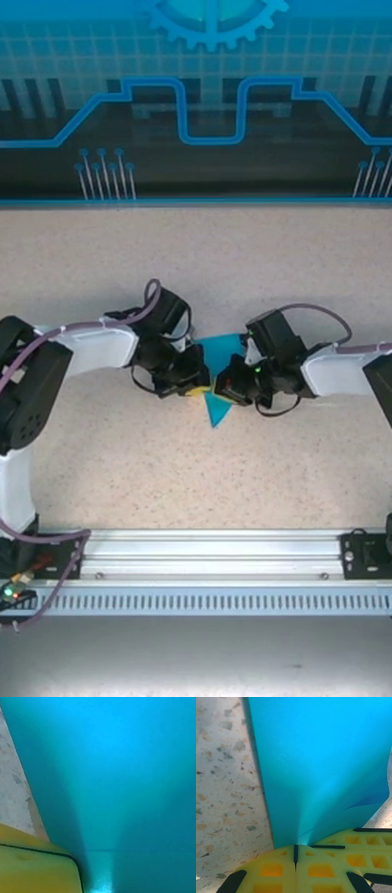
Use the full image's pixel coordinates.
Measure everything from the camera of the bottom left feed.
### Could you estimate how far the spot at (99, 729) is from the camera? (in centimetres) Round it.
8

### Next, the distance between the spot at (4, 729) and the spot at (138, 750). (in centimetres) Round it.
5

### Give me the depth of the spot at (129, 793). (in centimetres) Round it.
8

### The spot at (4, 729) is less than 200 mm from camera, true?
Yep.

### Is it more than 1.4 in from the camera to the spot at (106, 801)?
Yep.

